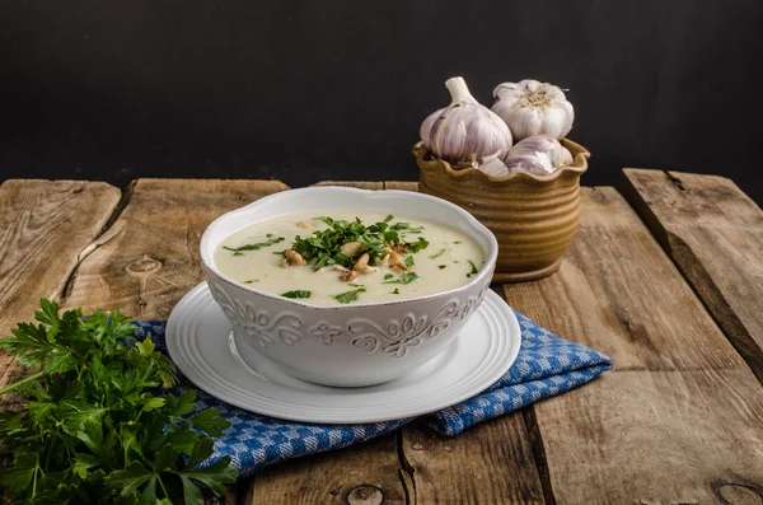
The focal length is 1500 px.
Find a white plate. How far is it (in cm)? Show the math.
Pixel: (337, 405)
Edges: (174, 361), (505, 372)
Size in pixels = √((505 − 174)² + (372 − 361)²) = 331 px
Actual size ≈ 18.0 cm
Distance = focal length × actual size / size in pixels = 1500 × 18.0 / 331 = 81.6 cm
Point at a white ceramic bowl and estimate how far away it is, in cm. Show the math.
Pixel: (351, 325)
Edges: (214, 297), (483, 297)
Size in pixels = 483 − 214 = 269 px
Actual size ≈ 14.1 cm
Distance = focal length × actual size / size in pixels = 1500 × 14.1 / 269 = 78.6 cm
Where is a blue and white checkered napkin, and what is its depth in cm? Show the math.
Pixel: (495, 401)
Edges: (216, 439), (609, 366)
Size in pixels = √((609 − 216)² + (439 − 366)²) = 400 px
Actual size ≈ 21.2 cm
Distance = focal length × actual size / size in pixels = 1500 × 21.2 / 400 = 79.5 cm
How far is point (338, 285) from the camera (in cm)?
80.7
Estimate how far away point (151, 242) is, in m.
1.035
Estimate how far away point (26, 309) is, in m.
0.914
